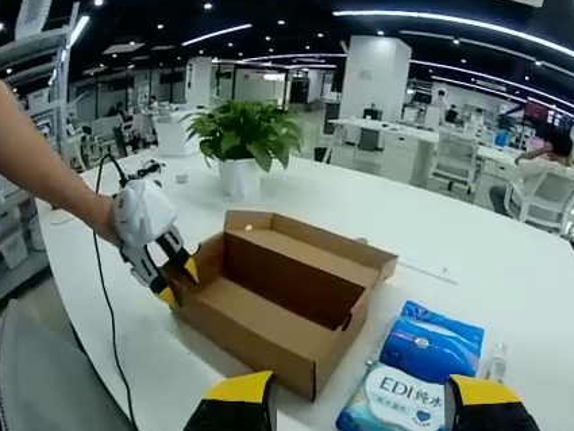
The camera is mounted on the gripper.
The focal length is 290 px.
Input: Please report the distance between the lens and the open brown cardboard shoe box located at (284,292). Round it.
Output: 47 cm
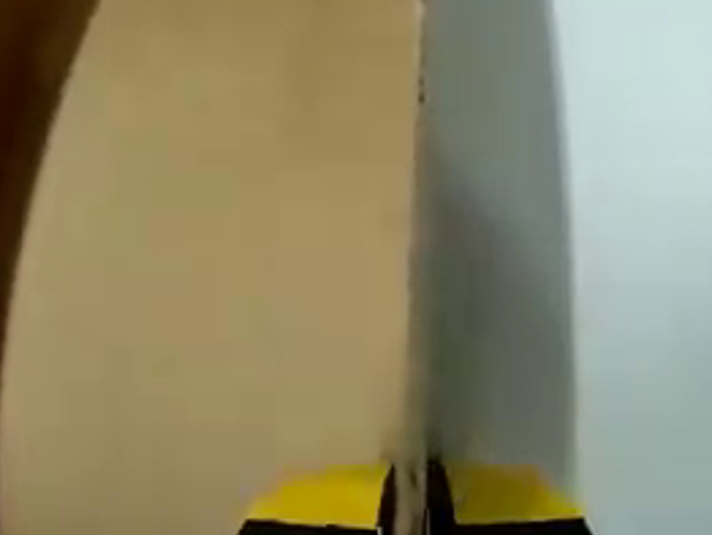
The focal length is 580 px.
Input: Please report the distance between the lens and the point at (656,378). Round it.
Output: 12 cm
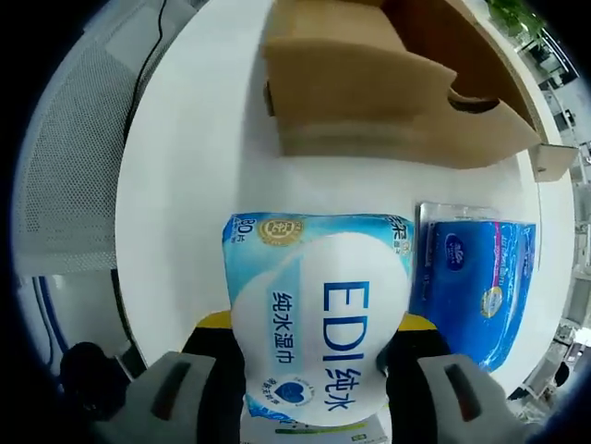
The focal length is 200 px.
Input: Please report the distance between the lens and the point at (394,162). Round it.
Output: 12 cm
